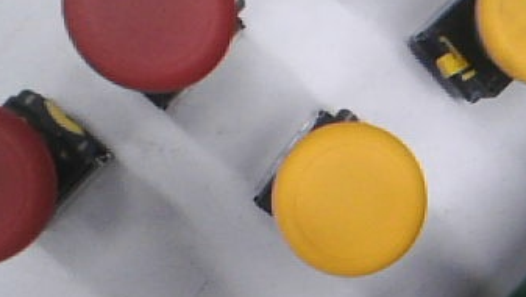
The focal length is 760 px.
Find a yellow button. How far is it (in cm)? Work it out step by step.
Position in the image: (350, 196)
Endpoints: (296, 145), (403, 252)
Size in pixels = sqrt((403 - 296)^2 + (252 - 145)^2) = 151 px
Real size ≈ 3.7 cm
Distance = focal length * real size / size in pixels = 760 * 3.7 / 151 = 18.6 cm
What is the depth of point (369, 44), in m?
0.259
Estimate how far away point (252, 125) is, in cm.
25.4
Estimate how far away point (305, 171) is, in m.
0.184
